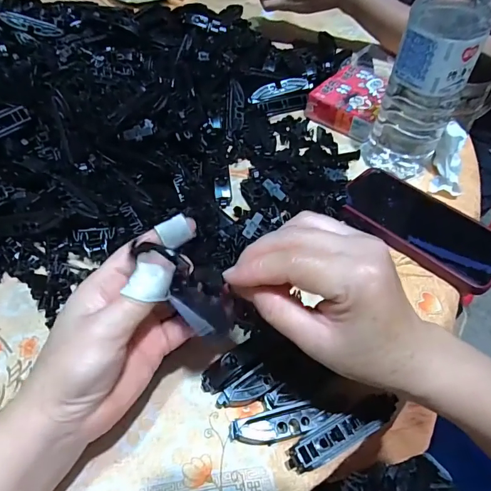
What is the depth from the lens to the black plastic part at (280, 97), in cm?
51.3
